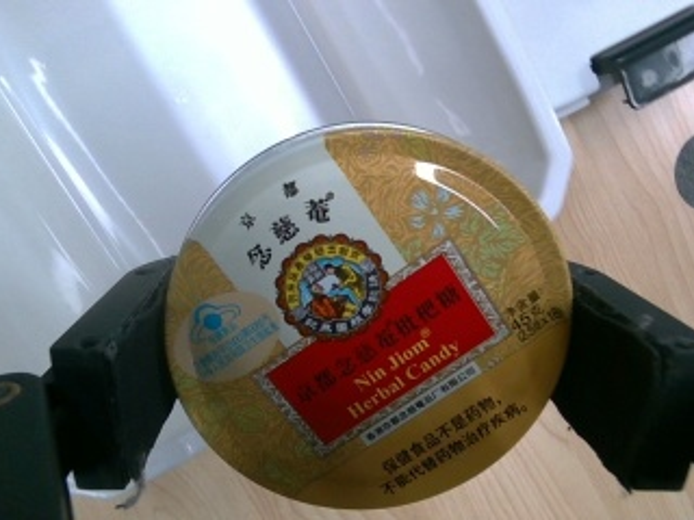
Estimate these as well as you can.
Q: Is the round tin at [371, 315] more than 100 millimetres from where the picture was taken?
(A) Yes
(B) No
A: B
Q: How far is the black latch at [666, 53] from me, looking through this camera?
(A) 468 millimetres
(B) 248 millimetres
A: B
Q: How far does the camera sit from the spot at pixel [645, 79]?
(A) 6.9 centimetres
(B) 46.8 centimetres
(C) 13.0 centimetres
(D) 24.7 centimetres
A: D
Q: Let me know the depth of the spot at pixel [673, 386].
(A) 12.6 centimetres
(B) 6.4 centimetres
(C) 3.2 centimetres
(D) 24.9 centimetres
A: B
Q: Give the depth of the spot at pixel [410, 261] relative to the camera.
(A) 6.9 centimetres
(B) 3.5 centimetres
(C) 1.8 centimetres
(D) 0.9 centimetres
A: A
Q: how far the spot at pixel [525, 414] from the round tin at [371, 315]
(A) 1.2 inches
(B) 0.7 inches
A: A
